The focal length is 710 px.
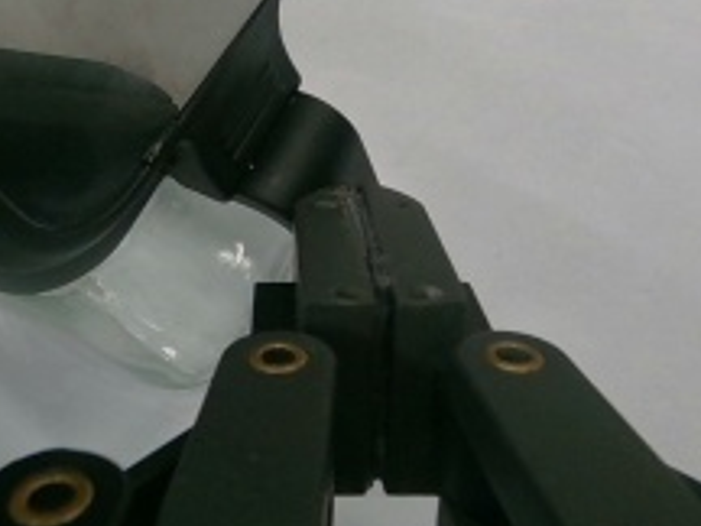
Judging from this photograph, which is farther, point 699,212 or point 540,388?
point 699,212

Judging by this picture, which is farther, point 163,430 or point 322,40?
point 322,40

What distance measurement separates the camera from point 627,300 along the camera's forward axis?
157mm

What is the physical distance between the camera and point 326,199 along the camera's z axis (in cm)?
9.6

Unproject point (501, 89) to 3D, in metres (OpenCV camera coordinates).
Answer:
(0.039, -0.046, 0.185)

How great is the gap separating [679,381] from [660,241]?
0.102 feet

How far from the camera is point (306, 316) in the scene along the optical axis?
0.079 meters

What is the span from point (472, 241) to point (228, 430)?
116mm

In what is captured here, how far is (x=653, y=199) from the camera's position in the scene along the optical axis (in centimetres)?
16.5

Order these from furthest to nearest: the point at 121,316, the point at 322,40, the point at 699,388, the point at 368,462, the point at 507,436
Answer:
the point at 322,40
the point at 121,316
the point at 699,388
the point at 368,462
the point at 507,436

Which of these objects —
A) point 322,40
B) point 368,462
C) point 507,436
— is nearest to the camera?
point 507,436

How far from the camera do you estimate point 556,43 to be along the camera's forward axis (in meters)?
0.188

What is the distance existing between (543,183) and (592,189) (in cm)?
1.1

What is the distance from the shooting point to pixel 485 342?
3.03 inches

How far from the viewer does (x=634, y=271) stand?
15.9 centimetres

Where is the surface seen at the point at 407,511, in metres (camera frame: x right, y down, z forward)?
(0.011, 0.050, 0.148)

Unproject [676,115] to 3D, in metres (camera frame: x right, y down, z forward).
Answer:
(0.078, -0.036, 0.173)

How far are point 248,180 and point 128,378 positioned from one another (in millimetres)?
103

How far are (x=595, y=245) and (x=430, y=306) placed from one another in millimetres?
97

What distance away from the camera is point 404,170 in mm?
181

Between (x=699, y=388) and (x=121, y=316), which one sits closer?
(x=699, y=388)

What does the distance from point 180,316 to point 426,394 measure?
0.107 meters

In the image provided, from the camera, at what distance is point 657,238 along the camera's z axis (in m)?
0.161
